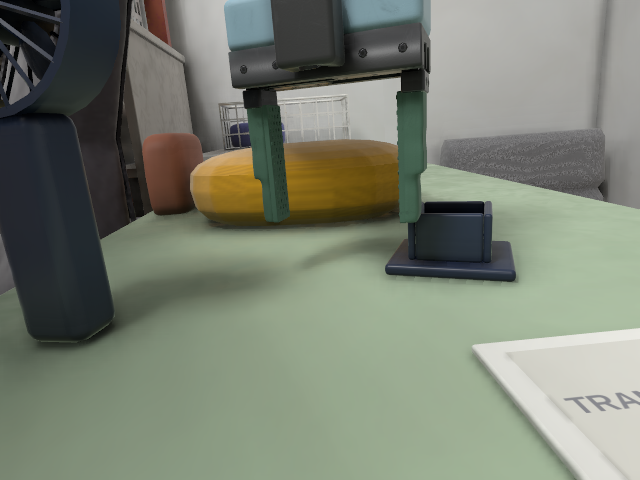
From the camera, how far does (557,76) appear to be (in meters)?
1.158

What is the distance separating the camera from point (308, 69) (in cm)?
21.1

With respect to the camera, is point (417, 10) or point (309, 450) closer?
point (309, 450)

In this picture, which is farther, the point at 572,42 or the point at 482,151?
the point at 572,42

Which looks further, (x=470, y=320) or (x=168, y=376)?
(x=470, y=320)

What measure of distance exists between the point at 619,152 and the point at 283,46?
1237 millimetres

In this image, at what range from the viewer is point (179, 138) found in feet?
1.864

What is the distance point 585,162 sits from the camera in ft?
3.556

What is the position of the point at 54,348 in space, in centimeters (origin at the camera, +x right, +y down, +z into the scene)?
(-13.5, 5.5, 21.1)

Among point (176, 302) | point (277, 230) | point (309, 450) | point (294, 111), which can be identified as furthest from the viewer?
point (294, 111)

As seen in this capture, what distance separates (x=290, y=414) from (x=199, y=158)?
0.577 meters

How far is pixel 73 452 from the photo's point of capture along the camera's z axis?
13.7 cm

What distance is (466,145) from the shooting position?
106.2cm

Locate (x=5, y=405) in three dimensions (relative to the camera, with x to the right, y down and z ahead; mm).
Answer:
(-126, 66, 166)

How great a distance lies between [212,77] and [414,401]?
1.118m

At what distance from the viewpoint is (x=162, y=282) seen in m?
0.298

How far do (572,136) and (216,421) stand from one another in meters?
1.200

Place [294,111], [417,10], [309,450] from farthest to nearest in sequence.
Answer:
1. [294,111]
2. [417,10]
3. [309,450]

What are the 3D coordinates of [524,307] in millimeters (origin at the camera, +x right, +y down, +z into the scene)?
(107, 35, 217)

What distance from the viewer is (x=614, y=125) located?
1.129 meters

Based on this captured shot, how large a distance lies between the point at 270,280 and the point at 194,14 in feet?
3.366

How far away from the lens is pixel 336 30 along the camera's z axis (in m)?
0.205

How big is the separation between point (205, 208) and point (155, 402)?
313 mm
